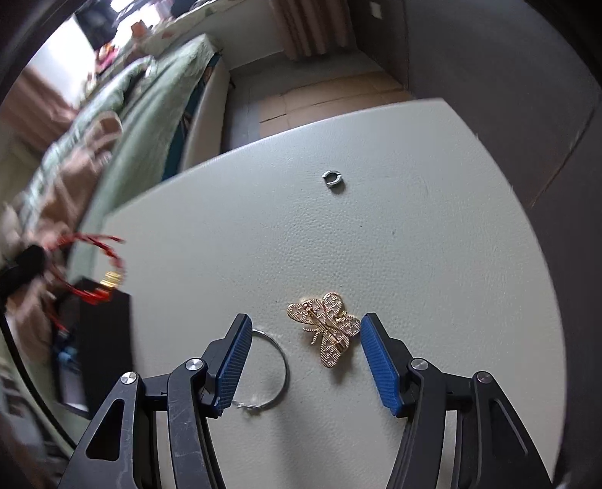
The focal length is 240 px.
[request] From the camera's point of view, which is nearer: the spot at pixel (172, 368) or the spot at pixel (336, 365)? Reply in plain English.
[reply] Of the spot at pixel (172, 368) and the spot at pixel (336, 365), nearest the camera position is the spot at pixel (336, 365).
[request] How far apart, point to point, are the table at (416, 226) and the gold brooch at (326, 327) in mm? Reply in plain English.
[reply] The distance separating the table at (416, 226) and the gold brooch at (326, 327) is roughly 82 millimetres.
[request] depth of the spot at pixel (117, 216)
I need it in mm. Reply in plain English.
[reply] The camera is separated from the spot at pixel (117, 216) by 245 millimetres.
